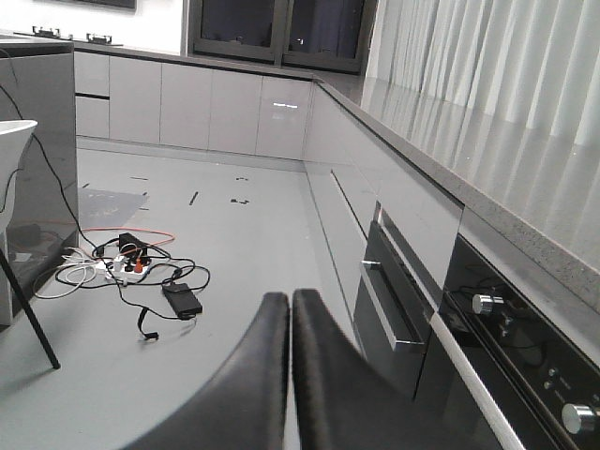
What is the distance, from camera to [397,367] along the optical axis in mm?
1153

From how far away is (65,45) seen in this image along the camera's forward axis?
1.761 metres

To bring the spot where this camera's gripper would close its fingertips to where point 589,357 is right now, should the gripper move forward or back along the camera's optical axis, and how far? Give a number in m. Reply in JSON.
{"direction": "forward", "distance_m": 0.404}

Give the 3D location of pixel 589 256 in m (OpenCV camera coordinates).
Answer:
(0.360, 0.060, 0.560)

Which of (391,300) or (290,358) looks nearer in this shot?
(290,358)

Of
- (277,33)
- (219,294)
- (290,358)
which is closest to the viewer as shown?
(290,358)

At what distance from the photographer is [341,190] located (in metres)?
2.143

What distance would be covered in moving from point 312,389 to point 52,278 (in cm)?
209.0

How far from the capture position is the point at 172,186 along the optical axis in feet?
10.429

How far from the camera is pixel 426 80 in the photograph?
113.13 inches

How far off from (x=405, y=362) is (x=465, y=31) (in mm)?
1904

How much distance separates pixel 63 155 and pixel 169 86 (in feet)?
6.188

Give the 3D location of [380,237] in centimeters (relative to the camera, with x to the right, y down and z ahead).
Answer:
(28.1, 9.8, 143.3)

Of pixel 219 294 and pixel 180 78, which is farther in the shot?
pixel 180 78

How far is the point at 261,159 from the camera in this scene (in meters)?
3.885

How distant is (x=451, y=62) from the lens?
2560 millimetres

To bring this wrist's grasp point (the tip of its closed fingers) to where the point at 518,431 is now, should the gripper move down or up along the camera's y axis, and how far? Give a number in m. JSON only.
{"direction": "down", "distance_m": 0.277}

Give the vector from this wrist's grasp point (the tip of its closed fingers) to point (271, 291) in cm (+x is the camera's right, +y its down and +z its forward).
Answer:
(-7.9, 34.1, 189.1)

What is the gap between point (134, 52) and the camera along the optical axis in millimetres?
3520

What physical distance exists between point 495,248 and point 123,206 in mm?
2374

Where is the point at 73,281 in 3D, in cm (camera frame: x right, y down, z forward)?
(-88.1, 30.9, 190.1)

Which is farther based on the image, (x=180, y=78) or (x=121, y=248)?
(x=180, y=78)

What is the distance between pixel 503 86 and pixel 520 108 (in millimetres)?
194

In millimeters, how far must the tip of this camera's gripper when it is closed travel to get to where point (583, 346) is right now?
550

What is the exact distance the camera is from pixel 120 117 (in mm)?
3673

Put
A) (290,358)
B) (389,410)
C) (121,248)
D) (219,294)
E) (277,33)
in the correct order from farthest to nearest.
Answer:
1. (277,33)
2. (121,248)
3. (219,294)
4. (290,358)
5. (389,410)

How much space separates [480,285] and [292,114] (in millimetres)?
3122
